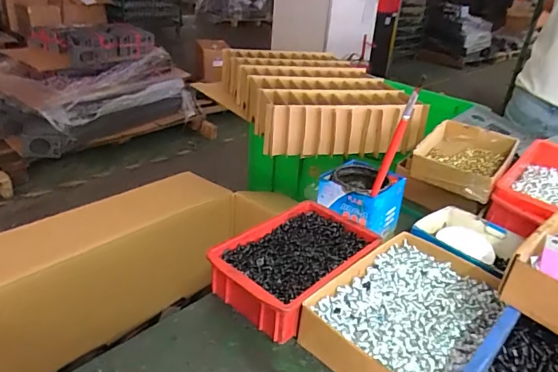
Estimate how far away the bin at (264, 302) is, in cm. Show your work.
Endpoints: (329, 209), (237, 311)
True size ≈ 17.0 cm
Size in pixels = √((329 − 237)² + (311 − 209)²) = 137 px
Focal length ≈ 440 px
Depth = focal length × true size ÷ size in pixels = 440 × 17.0 ÷ 137 = 54.6 cm
